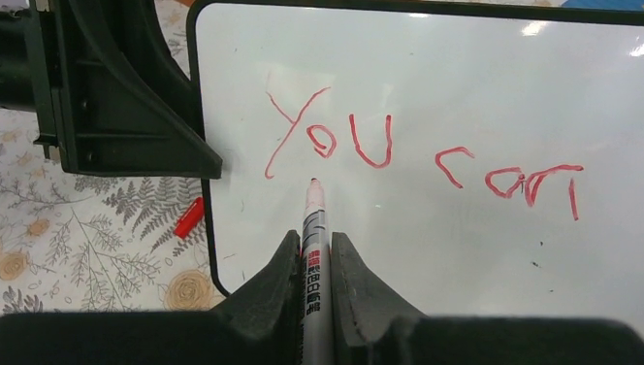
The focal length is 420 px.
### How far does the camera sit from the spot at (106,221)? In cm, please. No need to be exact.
39 centimeters

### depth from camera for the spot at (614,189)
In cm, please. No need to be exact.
21 centimeters

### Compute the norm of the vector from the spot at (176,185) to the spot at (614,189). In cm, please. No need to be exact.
34 centimeters

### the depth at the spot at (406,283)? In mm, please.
272 millimeters

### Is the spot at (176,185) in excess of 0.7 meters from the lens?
no

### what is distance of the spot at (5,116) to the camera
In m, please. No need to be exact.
0.48 meters

